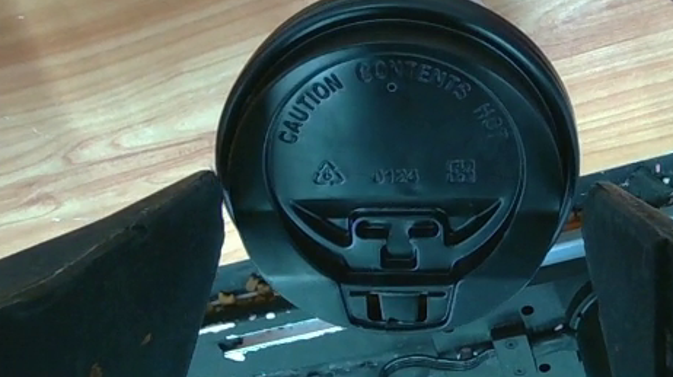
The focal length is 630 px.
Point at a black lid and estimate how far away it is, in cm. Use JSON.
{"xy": [399, 140], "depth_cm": 13.5}
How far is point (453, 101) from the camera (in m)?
0.13
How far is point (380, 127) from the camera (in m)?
0.14
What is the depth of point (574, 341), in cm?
31.4
